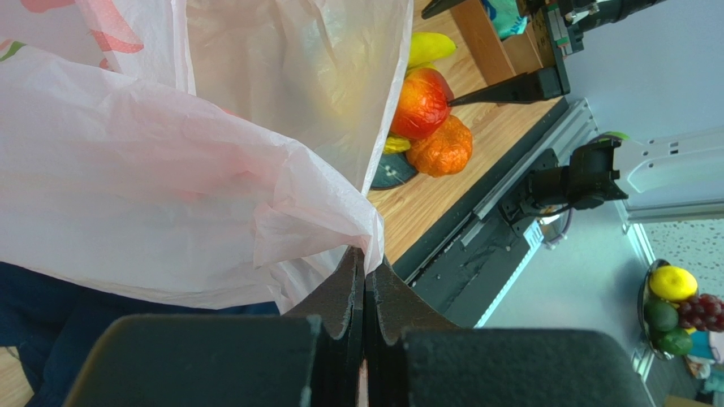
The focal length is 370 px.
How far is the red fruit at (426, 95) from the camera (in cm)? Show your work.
Physical size: about 7.1 cm
Opposite edges: (414, 140), (434, 70)
Size in the image = sqrt((434 - 414)^2 + (140 - 70)^2) = 73 px
Depth = focal length * physical size / size in the image = 370 * 7.1 / 73 = 36.0 cm
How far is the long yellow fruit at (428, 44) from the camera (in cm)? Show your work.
Physical size: about 3.1 cm
Opposite edges: (425, 32), (433, 60)
Size in the image = sqrt((433 - 425)^2 + (60 - 32)^2) = 29 px
Depth = focal length * physical size / size in the image = 370 * 3.1 / 29 = 39.6 cm
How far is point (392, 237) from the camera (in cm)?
45.8
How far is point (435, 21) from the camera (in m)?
0.55
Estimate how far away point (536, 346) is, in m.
0.03
